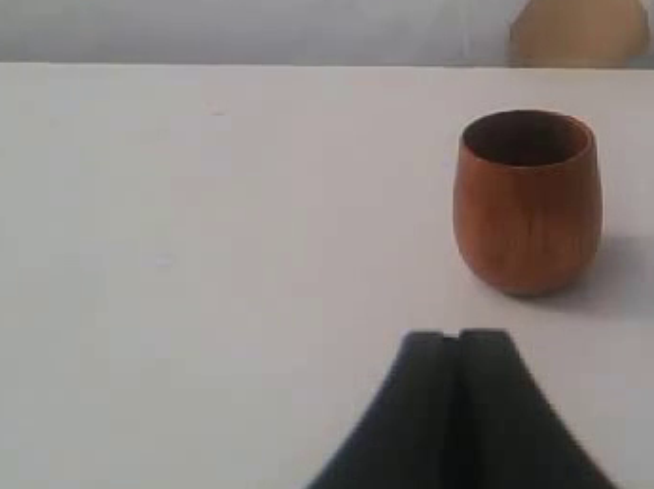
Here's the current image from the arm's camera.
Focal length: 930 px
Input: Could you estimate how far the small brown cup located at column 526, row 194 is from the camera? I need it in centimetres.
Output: 43 centimetres.
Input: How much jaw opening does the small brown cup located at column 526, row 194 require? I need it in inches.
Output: roughly 3 inches
